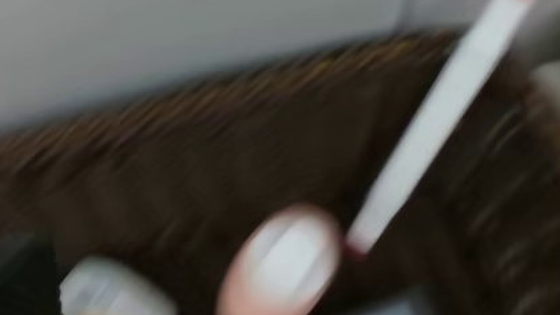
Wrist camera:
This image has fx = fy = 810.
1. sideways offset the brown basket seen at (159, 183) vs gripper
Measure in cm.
Best guess: 6.4 cm left.
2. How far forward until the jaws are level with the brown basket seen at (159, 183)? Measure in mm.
The brown basket seen at (159, 183) is 209 mm ahead.
